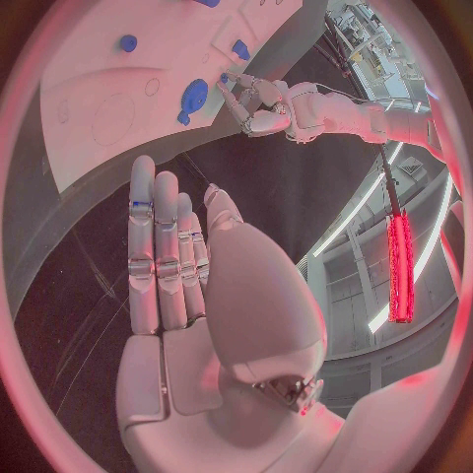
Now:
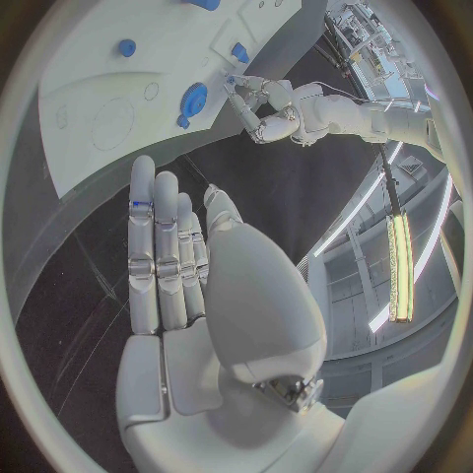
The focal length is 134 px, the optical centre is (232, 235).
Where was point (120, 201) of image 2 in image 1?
[120, 198]
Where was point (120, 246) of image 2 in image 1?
[120, 245]
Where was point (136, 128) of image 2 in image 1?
[137, 123]
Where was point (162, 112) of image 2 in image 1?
[162, 108]
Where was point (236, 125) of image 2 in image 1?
[236, 124]
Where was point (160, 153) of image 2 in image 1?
[160, 149]
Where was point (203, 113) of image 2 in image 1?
[204, 110]
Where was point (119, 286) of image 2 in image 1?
[118, 284]
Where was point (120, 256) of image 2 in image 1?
[119, 254]
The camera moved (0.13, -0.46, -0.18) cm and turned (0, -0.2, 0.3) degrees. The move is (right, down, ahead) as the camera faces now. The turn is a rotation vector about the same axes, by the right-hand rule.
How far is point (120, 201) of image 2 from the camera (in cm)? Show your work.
Match in image 1: (120, 198)
Lens distortion: too large to triangulate
Depth ~ 58.8 cm
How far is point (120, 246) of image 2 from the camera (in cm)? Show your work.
Match in image 1: (120, 245)
Lens distortion: too large to triangulate
Depth ~ 55.5 cm
